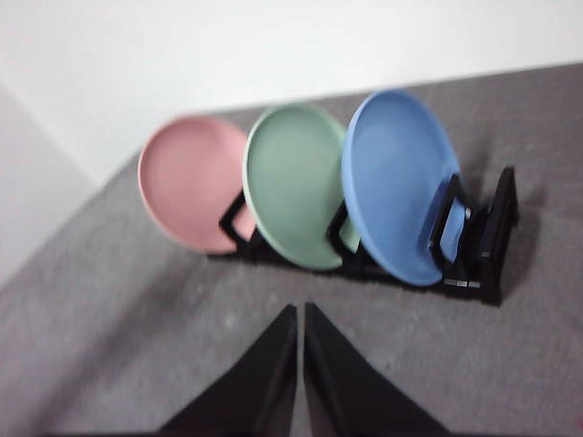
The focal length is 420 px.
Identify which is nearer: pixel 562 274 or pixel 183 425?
pixel 183 425

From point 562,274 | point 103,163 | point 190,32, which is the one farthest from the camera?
point 103,163

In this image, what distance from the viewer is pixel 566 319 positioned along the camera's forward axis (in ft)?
1.225

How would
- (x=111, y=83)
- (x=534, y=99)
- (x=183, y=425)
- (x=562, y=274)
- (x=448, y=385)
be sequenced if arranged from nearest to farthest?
1. (x=183, y=425)
2. (x=448, y=385)
3. (x=562, y=274)
4. (x=534, y=99)
5. (x=111, y=83)

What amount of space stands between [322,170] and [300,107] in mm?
81

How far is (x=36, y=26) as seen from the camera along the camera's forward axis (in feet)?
3.593

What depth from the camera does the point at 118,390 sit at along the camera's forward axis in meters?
0.525

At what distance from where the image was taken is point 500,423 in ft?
1.110

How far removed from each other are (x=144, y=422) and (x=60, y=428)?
12.6 cm

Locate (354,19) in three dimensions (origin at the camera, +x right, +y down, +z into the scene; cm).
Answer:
(10.6, -33.6, 71.5)

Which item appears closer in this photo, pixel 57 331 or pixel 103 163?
pixel 57 331

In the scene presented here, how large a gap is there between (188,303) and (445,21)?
569 millimetres

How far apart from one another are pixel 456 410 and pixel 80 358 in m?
0.490

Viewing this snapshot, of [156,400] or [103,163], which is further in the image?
[103,163]

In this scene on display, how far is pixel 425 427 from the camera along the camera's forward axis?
67 mm

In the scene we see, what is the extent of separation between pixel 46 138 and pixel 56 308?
1.016 metres

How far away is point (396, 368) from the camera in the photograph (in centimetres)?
40.5

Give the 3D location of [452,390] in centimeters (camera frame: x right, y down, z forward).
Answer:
(14.0, 15.0, 37.1)

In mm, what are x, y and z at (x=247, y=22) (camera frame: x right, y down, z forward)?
(-84, -373, 808)

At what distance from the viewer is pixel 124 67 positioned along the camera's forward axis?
1.052 metres

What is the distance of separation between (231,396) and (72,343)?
0.642 meters

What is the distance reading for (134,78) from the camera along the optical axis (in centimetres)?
106.7

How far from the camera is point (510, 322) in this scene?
39.2cm
